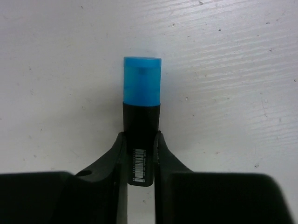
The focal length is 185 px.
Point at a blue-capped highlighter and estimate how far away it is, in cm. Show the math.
Pixel: (142, 84)
Endpoints: (123, 121), (158, 122)
Span in the image = √((158 - 123)² + (122 - 121)²) = 35 px
Physical span ≈ 2.5 cm
Depth = focal length × physical span / span in the image = 185 × 2.5 / 35 = 13.2 cm
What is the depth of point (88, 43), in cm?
13.3
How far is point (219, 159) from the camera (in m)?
0.15
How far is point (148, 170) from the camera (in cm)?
14.5
